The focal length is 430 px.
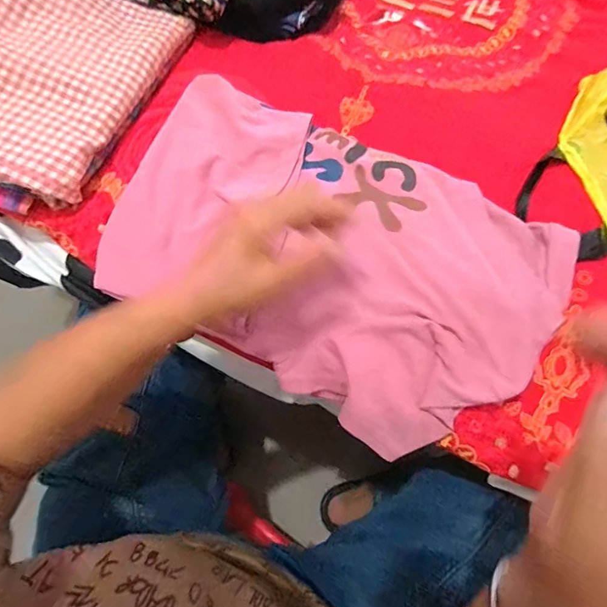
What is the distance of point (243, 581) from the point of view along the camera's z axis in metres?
0.288

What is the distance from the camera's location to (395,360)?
37.8cm

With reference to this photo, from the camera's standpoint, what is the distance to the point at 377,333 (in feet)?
1.246

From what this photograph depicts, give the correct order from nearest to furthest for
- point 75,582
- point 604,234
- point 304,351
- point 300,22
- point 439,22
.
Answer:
1. point 75,582
2. point 304,351
3. point 604,234
4. point 300,22
5. point 439,22

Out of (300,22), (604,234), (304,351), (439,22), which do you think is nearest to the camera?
(304,351)

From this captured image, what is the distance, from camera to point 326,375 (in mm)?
386

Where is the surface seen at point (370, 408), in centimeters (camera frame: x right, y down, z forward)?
(6.0, 9.3, 38.0)

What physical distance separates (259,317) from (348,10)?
0.467m

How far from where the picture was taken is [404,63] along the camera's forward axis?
533 mm

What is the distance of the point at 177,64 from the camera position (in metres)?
0.494

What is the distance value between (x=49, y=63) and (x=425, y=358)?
0.466 meters

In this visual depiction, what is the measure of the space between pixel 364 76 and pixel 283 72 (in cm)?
9.7

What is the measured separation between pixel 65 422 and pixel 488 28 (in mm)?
683

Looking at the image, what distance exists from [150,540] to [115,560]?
0.025 meters

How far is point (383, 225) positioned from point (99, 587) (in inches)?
13.64

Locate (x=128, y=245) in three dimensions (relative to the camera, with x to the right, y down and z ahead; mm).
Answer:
(-168, -56, 411)

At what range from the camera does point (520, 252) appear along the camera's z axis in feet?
1.275

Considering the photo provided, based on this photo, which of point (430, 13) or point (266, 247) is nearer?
point (266, 247)

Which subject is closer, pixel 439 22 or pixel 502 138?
pixel 502 138

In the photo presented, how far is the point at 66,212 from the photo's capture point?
1.370ft

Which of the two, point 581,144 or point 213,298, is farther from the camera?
point 581,144

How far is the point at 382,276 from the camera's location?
1.282 ft

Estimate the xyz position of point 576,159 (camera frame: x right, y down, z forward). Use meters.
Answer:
(0.291, -0.153, 0.449)
